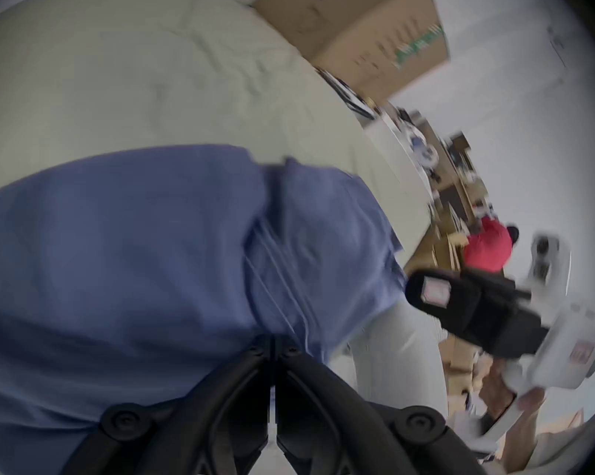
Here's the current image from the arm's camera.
What depth would a depth sensor at the camera report for the surface at <158, 208>? In millimeters, please.
Answer:
Around 100 millimetres.
What depth would a depth sensor at the camera report for the surface at <224, 124>? In millimeters, please.
Answer:
Around 165 millimetres.
What depth would a depth sensor at the camera report for the surface at <145, 259>? In millimeters, please.
Answer:
Around 89 millimetres.
What depth would a depth sensor at the camera report for the surface at <180, 226>? In millimeters, please.
Answer:
Around 106 millimetres.
